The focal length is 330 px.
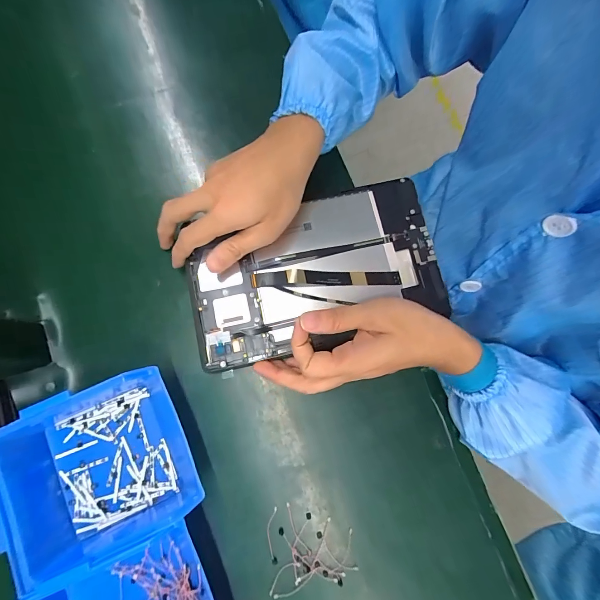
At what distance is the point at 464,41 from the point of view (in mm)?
286

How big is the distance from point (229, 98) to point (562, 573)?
0.850 m

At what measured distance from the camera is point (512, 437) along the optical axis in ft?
0.873

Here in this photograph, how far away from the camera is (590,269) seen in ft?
0.735

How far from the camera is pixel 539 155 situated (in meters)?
0.253

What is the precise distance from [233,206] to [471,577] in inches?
15.90

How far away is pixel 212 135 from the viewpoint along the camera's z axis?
380mm

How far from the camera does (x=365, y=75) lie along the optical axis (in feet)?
1.047

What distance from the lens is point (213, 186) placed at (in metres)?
0.283

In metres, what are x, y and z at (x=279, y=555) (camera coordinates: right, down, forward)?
(-0.018, 0.234, 0.301)

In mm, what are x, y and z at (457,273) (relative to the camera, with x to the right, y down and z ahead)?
(162, -28, 340)

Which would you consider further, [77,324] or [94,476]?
[77,324]

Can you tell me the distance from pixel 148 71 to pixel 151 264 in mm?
237

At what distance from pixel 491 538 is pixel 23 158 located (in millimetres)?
615

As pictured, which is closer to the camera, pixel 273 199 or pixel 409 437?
pixel 273 199

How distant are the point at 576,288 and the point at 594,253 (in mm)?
27

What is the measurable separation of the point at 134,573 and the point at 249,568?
0.100 meters

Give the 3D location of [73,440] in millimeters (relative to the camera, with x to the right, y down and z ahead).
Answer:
(-214, 132, 311)

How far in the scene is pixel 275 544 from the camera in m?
0.303

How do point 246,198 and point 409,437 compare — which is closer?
point 246,198

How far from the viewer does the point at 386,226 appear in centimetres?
33.6
